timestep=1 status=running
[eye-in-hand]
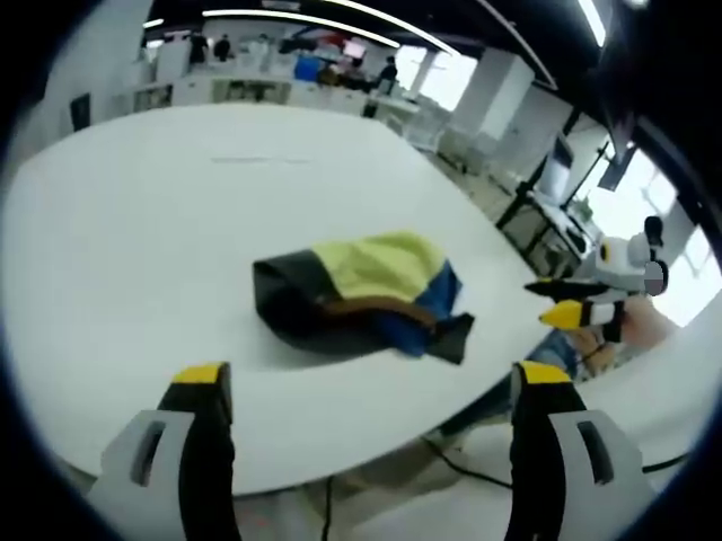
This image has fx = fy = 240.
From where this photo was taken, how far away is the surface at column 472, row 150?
299 cm
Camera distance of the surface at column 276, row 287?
21 cm
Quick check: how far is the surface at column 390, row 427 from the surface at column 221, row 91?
313 cm
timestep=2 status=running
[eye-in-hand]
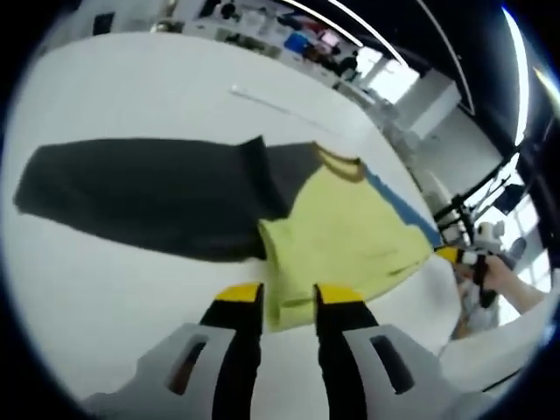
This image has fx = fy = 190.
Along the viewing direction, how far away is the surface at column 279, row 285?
12 cm
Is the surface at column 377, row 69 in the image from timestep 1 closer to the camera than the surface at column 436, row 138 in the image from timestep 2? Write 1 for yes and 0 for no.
0
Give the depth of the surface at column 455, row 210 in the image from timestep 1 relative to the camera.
62 cm
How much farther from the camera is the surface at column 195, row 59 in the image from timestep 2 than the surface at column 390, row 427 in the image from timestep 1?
12 cm
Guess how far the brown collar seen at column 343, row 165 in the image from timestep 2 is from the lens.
33 cm
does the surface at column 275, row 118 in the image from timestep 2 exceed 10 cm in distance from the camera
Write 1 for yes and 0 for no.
1
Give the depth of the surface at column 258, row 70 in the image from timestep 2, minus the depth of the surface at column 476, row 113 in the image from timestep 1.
-276 cm
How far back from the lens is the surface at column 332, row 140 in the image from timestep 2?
39 cm
